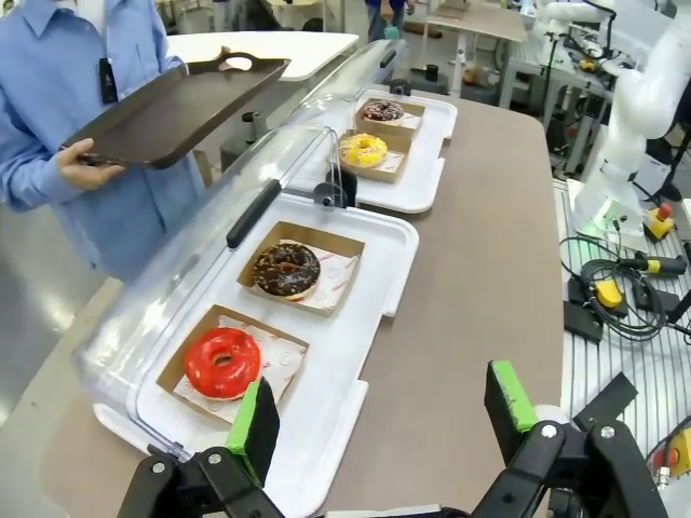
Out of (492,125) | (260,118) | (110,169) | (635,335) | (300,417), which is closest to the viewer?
(300,417)

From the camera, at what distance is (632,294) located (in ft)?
2.337

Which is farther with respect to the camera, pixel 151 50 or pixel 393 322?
pixel 151 50

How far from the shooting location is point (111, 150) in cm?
50.1

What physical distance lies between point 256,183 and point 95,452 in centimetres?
38.2

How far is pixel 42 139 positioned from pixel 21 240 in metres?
1.783

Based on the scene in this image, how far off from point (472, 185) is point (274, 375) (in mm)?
511

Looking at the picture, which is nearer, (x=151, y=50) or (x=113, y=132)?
(x=113, y=132)

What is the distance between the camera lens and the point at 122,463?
1.204 feet

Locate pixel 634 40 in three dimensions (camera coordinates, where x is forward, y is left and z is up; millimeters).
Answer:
(1525, -1668, 1289)

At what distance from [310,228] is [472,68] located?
222.1 cm

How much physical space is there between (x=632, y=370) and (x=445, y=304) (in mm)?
456

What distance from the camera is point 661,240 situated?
0.824m

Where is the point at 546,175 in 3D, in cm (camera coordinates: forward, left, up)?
(75.4, -43.7, 19.2)

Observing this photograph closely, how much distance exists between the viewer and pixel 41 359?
4.112 feet

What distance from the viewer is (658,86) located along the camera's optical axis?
538mm

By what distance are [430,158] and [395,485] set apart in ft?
2.008

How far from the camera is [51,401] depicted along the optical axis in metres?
1.134

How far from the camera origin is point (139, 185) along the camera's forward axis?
2.367ft

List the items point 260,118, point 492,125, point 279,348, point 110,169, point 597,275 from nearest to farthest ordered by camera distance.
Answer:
point 279,348 < point 110,169 < point 597,275 < point 492,125 < point 260,118

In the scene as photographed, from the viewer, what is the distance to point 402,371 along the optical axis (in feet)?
1.520

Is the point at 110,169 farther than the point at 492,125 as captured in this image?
No

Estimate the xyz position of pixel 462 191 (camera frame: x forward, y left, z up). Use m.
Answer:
(0.704, -0.222, 0.136)
